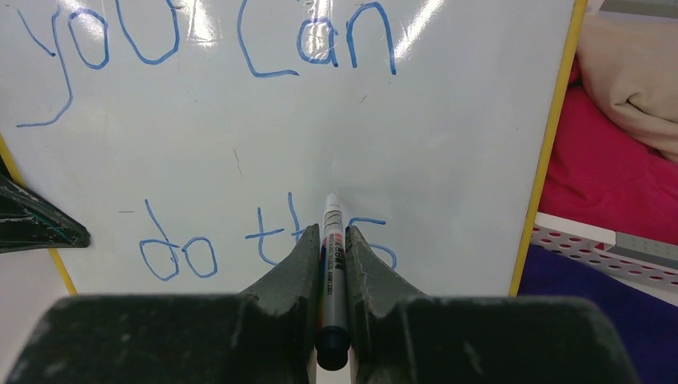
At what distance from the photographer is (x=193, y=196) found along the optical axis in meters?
0.238

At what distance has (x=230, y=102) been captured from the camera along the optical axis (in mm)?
209

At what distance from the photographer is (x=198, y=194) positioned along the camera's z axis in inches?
9.33

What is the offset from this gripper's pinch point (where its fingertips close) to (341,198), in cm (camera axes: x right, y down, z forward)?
(0.5, -1.3, 8.3)

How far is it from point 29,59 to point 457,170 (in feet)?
0.884

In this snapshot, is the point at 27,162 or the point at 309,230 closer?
the point at 309,230

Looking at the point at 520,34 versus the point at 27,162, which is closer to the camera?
the point at 520,34

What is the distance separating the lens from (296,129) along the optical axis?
0.700ft

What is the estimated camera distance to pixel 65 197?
0.243 m

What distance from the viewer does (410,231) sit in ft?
0.792

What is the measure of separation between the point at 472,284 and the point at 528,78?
0.148 meters

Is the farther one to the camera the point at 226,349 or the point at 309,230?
the point at 309,230

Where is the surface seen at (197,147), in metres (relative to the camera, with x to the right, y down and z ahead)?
(-0.090, -0.029, 0.222)

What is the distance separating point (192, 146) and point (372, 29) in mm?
132

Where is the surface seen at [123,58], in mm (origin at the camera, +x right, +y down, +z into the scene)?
(-126, -79, 202)

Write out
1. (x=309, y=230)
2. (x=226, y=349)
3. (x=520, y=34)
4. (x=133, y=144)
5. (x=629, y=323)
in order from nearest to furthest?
1. (x=226, y=349)
2. (x=309, y=230)
3. (x=520, y=34)
4. (x=133, y=144)
5. (x=629, y=323)

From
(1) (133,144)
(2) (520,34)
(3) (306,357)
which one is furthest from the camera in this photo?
(1) (133,144)

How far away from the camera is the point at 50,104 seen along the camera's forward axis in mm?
215

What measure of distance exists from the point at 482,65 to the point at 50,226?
0.302 metres

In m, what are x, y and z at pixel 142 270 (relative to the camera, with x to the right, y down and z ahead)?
(-0.152, 0.060, 0.268)

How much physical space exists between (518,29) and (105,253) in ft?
1.032

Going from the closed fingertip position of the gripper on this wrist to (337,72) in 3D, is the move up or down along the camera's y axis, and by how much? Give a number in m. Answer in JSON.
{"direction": "up", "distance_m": 0.086}

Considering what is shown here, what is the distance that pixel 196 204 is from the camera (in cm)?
24.1

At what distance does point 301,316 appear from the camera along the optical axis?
2.74 inches

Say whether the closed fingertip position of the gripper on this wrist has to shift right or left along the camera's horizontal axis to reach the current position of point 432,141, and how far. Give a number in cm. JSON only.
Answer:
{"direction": "right", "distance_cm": 6.0}

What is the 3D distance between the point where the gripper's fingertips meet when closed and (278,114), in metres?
0.095

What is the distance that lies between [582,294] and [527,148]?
0.157 meters
